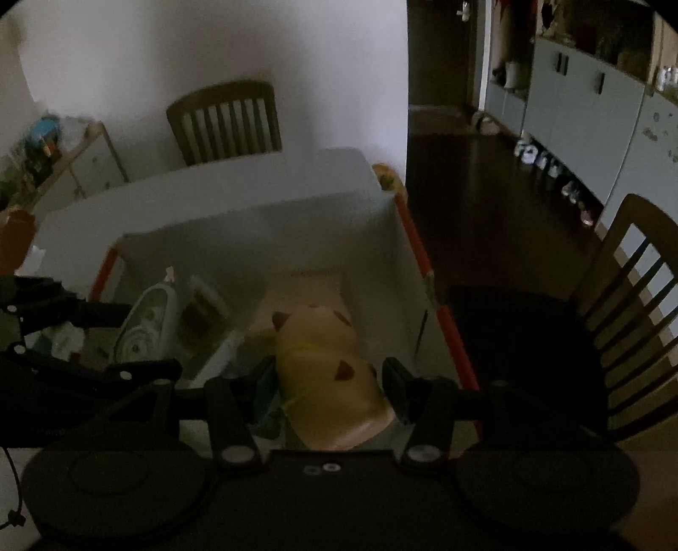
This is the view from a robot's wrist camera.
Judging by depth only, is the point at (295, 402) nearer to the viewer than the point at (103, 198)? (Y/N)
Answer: Y
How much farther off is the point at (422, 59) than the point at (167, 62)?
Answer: 1.251 m
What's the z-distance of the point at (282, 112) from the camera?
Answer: 1.092 m
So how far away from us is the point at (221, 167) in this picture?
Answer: 0.533 m
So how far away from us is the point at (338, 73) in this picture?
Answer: 0.986 m
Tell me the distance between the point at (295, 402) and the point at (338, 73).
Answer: 1.221 m
